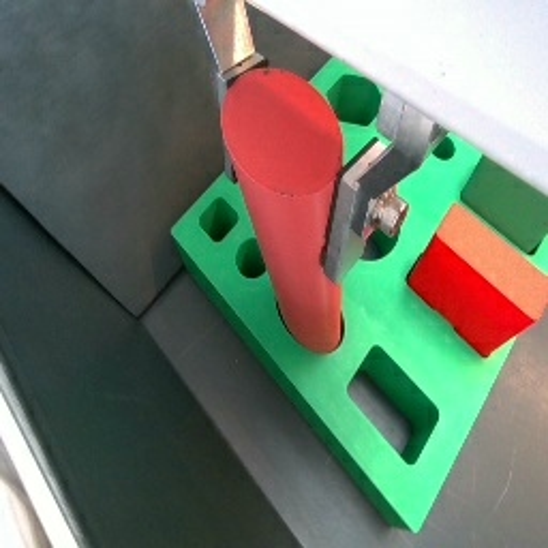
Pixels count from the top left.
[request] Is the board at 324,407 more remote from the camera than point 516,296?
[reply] yes
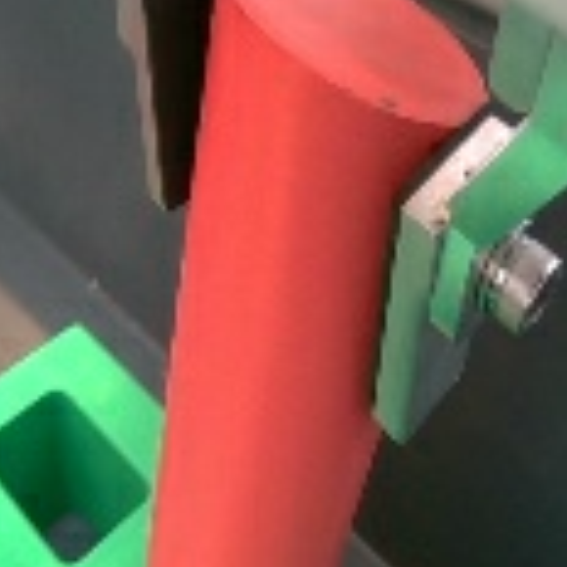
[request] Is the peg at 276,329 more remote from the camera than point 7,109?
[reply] no
